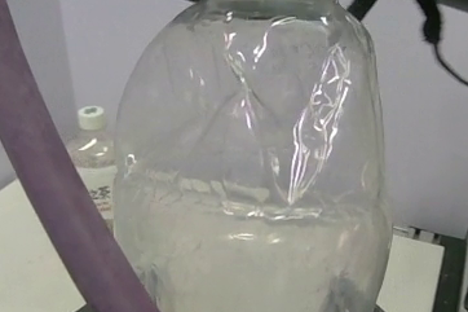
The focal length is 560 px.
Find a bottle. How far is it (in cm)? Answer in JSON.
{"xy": [254, 232], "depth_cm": 9.2}
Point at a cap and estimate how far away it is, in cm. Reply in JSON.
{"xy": [91, 114], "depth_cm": 64.1}
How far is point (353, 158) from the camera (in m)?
0.094
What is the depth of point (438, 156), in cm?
84.7
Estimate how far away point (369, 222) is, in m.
0.097
